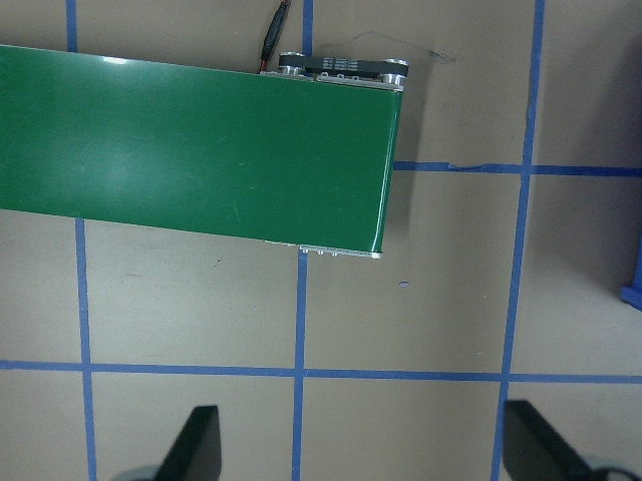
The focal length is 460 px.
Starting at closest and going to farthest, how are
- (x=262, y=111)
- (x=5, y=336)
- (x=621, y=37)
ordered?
(x=262, y=111) < (x=621, y=37) < (x=5, y=336)

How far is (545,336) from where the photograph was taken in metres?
0.534

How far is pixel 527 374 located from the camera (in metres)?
0.541

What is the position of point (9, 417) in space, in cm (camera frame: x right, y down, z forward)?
(-37.5, 21.3, 54.3)

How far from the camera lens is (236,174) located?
0.430m

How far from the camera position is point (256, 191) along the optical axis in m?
0.432

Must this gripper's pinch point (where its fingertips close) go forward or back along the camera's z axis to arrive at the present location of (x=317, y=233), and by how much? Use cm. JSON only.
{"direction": "forward", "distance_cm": 27.8}

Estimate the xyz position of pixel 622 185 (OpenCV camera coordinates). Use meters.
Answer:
(0.324, -0.057, 0.507)

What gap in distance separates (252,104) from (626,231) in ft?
1.406

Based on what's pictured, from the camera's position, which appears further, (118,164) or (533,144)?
(533,144)

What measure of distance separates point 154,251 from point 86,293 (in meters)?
0.093

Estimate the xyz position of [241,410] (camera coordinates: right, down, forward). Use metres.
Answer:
(-0.101, 0.204, 0.545)

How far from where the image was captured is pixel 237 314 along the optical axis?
526mm

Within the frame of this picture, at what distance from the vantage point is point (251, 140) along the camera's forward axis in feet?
1.398

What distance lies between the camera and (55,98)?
1.382 feet

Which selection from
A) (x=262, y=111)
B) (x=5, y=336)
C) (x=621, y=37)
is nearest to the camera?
(x=262, y=111)

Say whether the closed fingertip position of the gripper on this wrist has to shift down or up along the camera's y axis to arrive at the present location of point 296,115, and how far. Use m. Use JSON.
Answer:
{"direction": "up", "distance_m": 0.171}

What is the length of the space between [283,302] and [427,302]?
0.164 meters

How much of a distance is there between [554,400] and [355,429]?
237 mm

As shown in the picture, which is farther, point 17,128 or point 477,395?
point 477,395

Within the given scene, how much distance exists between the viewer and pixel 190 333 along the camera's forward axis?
0.529m

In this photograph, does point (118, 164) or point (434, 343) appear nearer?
point (118, 164)

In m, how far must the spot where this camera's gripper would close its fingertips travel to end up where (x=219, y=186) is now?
0.313

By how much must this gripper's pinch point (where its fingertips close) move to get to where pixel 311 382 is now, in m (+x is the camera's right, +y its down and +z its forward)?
(-0.029, 0.109, 0.380)

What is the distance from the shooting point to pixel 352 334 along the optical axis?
53.1 cm

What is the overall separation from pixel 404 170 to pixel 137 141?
0.270 m

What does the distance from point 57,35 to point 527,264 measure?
0.559 meters
